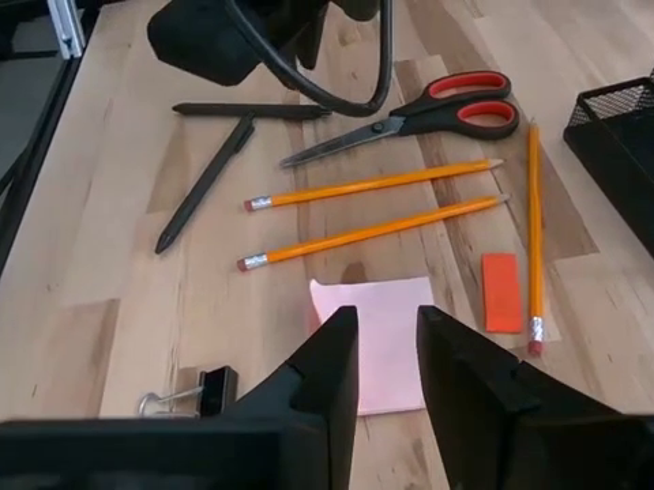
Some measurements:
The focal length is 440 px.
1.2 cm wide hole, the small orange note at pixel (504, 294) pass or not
no
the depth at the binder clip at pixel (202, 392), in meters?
0.241 m
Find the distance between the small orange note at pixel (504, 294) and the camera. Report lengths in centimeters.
25.9 cm
